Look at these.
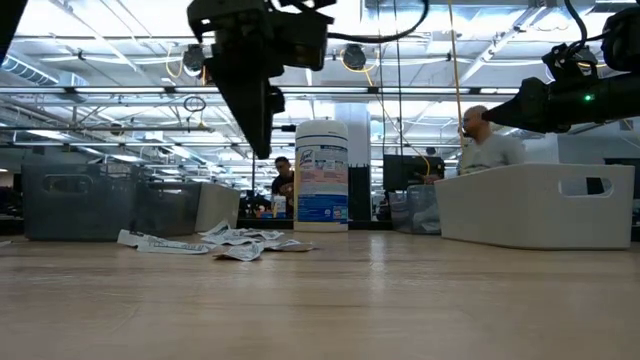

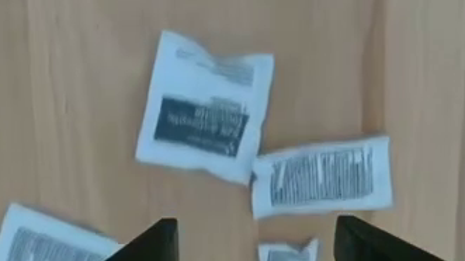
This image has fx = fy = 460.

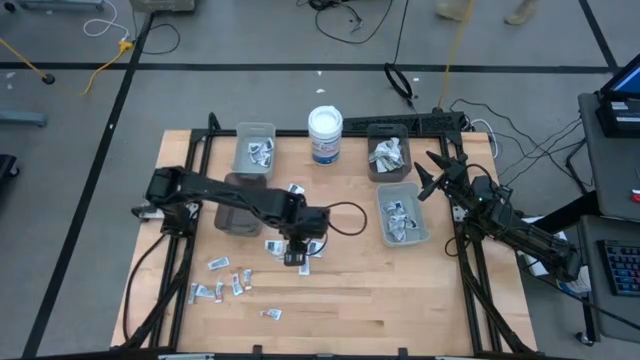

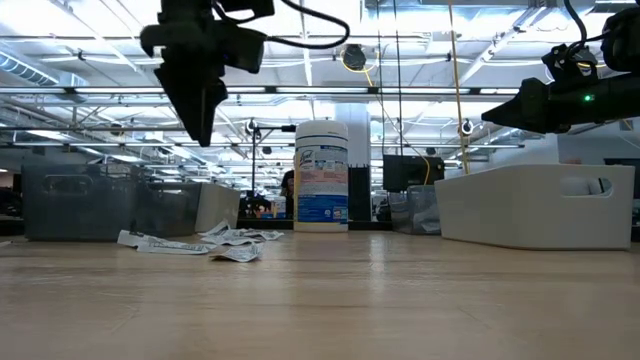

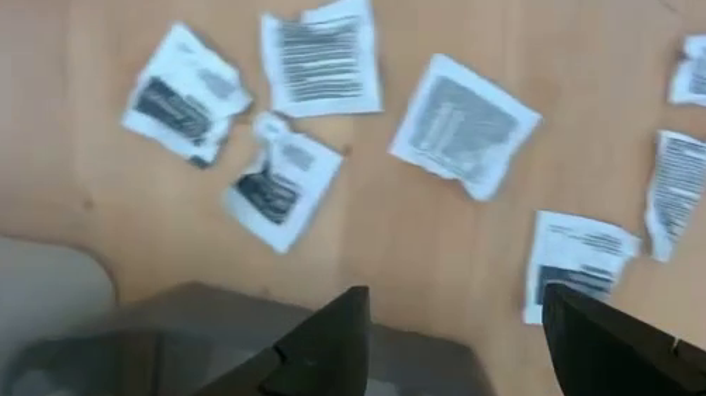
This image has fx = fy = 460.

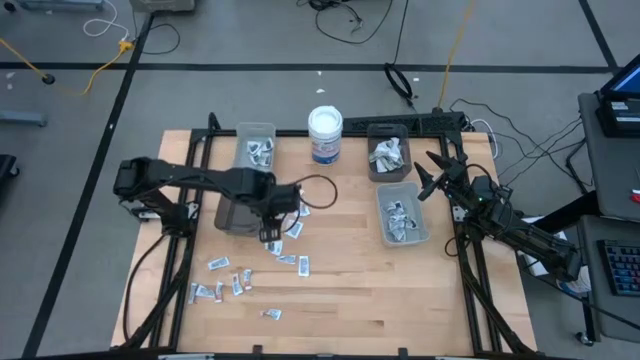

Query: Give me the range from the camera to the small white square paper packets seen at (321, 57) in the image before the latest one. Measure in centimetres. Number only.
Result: 20.6
